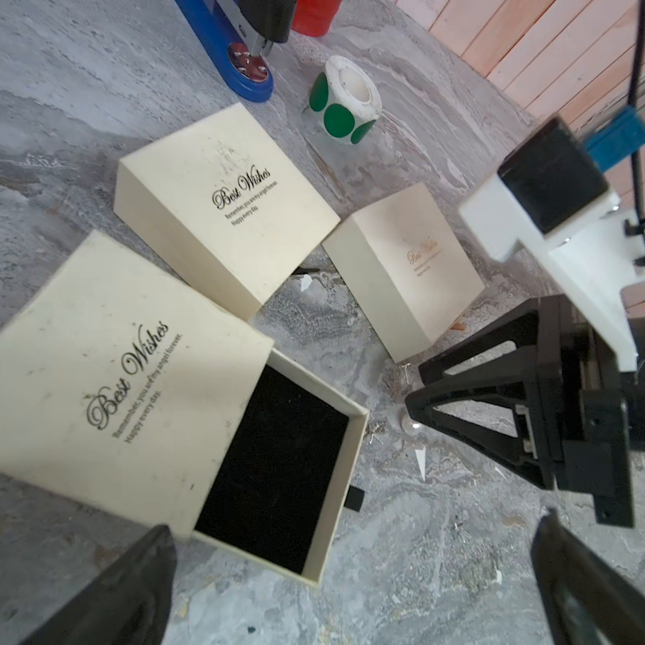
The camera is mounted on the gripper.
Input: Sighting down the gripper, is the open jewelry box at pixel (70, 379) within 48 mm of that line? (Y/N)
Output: N
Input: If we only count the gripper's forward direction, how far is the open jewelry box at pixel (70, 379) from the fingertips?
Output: approx. 3.4 cm
